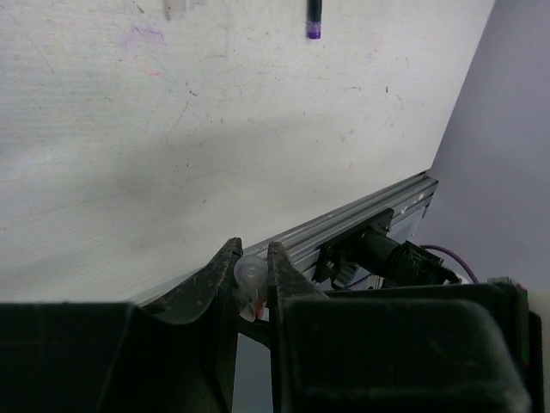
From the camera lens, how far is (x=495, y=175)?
2.054ft

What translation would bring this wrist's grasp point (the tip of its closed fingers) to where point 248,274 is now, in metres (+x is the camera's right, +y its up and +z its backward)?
(-0.002, -0.007, 0.028)

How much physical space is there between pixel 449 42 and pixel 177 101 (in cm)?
43.6

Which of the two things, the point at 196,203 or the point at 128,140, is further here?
the point at 196,203

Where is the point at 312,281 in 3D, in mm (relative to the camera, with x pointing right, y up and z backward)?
(66, -108, -508)

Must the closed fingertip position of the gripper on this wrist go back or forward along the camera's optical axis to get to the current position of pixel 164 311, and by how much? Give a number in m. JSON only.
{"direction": "back", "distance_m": 0.077}

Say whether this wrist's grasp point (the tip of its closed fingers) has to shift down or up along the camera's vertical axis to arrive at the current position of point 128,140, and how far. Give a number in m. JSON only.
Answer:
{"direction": "up", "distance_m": 0.060}

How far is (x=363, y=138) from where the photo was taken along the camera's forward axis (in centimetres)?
41.9

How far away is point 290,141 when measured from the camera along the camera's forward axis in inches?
12.61

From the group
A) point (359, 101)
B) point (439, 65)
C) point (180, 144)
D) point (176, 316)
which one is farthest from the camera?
point (439, 65)

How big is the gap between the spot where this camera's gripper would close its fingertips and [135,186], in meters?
0.118

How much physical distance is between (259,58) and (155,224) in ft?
0.478

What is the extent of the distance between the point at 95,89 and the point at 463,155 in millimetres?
670

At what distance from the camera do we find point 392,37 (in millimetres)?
365

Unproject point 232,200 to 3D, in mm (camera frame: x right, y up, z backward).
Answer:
(-32, 8, -300)

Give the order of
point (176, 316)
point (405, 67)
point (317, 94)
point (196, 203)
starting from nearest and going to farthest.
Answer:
point (176, 316), point (196, 203), point (317, 94), point (405, 67)

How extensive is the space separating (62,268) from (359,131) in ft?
1.092

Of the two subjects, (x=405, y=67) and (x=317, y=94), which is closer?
(x=317, y=94)

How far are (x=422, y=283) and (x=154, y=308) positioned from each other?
440 mm

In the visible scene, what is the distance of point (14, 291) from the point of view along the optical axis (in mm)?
200

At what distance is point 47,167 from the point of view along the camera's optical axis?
0.600ft

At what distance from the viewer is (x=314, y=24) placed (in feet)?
0.879

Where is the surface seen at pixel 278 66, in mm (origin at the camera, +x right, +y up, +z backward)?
(8, 114, -269)

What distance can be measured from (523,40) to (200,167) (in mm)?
593

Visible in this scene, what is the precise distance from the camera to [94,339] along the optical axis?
0.033 metres

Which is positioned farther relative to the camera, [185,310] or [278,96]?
[278,96]

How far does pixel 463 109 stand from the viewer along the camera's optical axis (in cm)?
62.7
